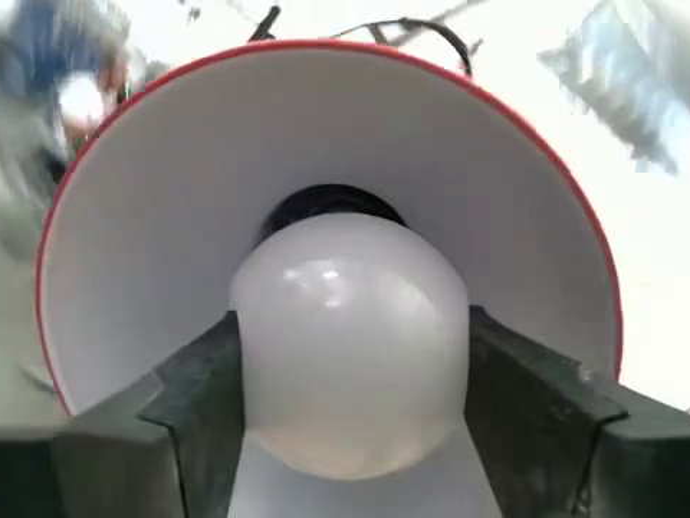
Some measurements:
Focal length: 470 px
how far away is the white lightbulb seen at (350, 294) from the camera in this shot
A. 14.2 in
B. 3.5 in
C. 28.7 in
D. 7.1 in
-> B
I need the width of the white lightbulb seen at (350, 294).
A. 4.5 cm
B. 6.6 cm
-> A
